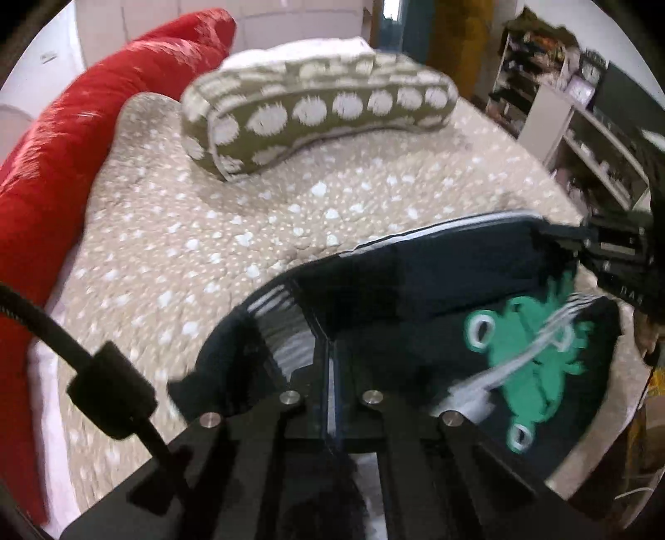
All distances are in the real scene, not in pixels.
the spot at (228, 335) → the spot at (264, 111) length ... 8.6 inches
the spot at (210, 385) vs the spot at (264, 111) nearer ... the spot at (210, 385)
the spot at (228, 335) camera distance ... 5.7 inches
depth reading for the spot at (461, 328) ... 6.5 inches
